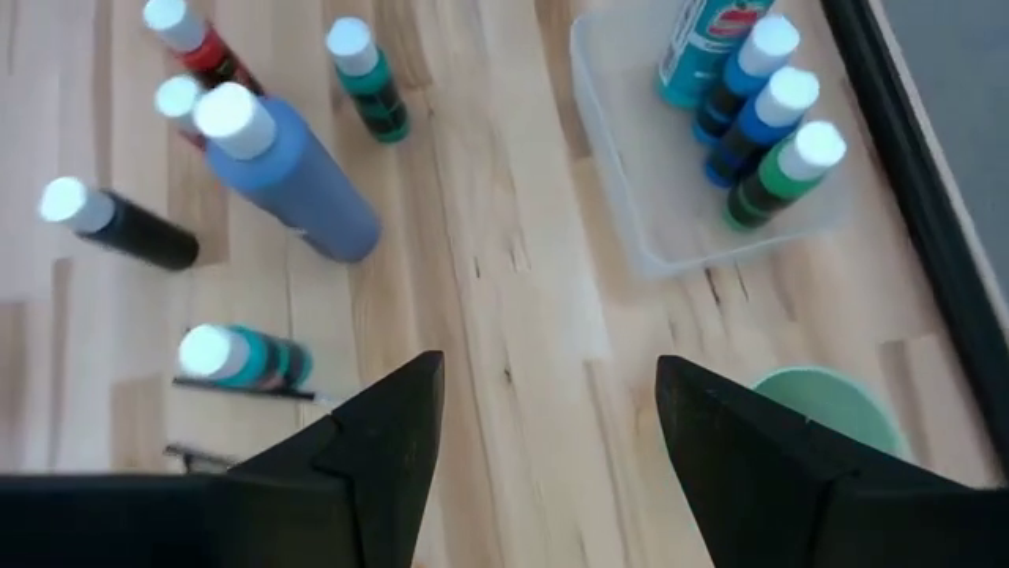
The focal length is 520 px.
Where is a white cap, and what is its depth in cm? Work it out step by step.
Location: (237, 123)
Edge pixels: (216, 141), (258, 99)
Size in pixels = sqrt((258 - 216)^2 + (141 - 99)^2) = 59 px
True size ≈ 2.5 cm
Depth = focal length * true size / size in pixels = 520 * 2.5 / 59 = 22.0 cm
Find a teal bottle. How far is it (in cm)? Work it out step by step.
Location: (358, 57)
Edge pixels: (346, 89), (390, 70)
Size in pixels = sqrt((390 - 346)^2 + (89 - 70)^2) = 48 px
True size ≈ 3.0 cm
Depth = focal length * true size / size in pixels = 520 * 3.0 / 48 = 32.5 cm
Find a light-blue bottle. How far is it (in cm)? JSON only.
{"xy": [713, 26], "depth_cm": 30.7}
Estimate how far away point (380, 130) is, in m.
0.377
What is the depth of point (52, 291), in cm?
37.7
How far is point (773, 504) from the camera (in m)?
0.067
